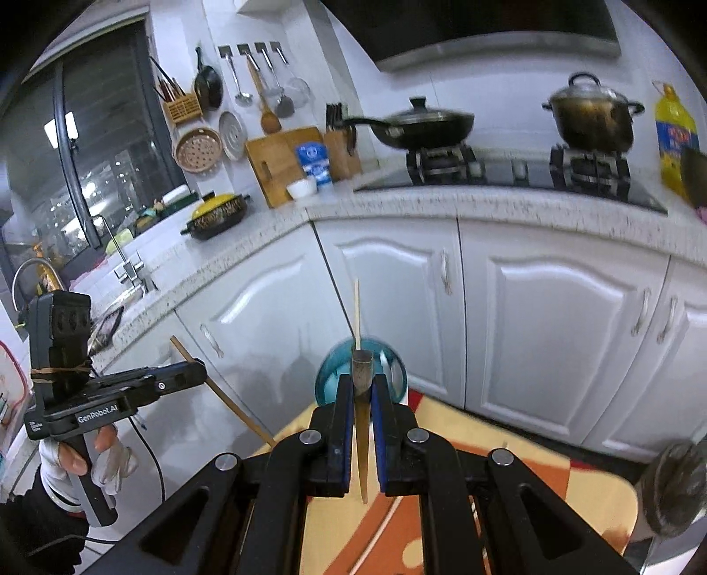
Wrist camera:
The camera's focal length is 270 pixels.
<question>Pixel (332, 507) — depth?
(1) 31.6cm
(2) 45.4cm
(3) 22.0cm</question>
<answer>1</answer>
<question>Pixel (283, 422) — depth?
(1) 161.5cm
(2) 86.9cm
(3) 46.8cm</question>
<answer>2</answer>
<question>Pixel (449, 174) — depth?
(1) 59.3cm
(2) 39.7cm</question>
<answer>1</answer>
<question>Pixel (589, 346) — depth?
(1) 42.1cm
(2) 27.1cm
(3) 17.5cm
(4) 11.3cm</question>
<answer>1</answer>
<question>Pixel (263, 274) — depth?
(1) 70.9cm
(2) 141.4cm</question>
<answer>1</answer>
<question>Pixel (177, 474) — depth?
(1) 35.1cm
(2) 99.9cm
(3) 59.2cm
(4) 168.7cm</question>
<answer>3</answer>
